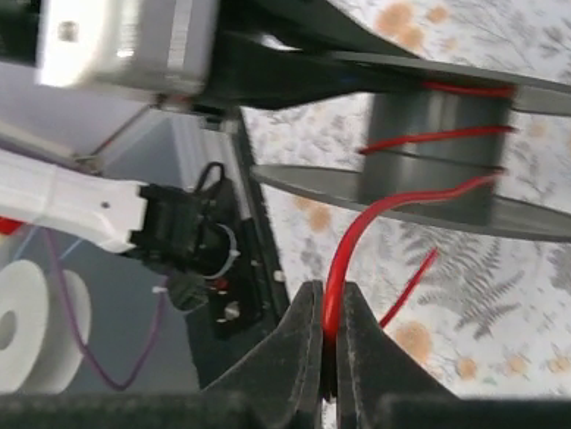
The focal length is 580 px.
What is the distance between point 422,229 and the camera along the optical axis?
54.6 centimetres

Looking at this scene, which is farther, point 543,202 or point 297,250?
point 297,250

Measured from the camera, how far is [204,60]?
0.517 ft

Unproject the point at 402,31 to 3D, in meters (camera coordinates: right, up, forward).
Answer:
(0.132, 0.205, 0.637)

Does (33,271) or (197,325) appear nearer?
(197,325)

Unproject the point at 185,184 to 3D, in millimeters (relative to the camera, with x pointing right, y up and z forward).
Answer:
(-133, 40, 792)

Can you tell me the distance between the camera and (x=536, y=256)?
0.472 metres

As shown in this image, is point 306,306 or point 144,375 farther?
point 144,375

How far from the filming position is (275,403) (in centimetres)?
7.2

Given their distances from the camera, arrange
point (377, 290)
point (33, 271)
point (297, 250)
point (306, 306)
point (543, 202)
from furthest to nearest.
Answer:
point (33, 271)
point (297, 250)
point (377, 290)
point (543, 202)
point (306, 306)

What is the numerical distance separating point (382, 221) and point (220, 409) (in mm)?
554

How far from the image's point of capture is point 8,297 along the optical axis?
0.854 meters

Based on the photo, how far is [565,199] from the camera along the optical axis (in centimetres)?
47.1

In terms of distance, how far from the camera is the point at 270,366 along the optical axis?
88 mm

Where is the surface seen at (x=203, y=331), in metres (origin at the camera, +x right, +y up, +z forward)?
(-0.095, -0.137, 0.687)

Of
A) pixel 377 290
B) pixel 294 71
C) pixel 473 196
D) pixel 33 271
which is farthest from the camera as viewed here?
pixel 33 271

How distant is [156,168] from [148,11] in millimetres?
720

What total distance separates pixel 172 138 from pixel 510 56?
48.5 centimetres

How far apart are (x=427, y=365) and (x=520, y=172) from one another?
0.628 ft

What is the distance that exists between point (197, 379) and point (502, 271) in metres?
0.369

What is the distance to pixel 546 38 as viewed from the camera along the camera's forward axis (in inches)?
20.69

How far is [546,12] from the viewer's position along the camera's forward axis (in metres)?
0.534

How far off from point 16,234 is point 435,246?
77.6 centimetres
